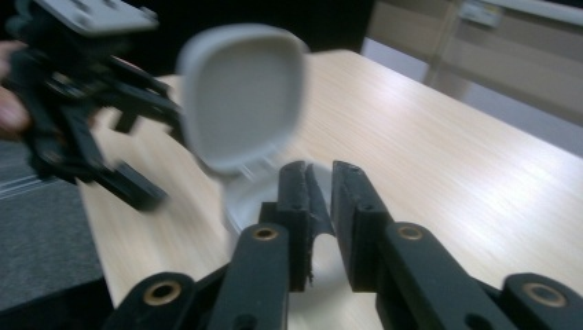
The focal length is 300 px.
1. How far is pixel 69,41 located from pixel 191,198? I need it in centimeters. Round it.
17 cm
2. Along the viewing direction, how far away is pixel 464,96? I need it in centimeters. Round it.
155 cm
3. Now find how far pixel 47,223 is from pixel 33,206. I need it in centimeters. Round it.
11 cm
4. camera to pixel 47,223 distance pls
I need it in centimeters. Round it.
105 cm
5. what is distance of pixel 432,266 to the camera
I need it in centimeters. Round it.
6 cm
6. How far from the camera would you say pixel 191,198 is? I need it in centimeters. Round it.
30 cm
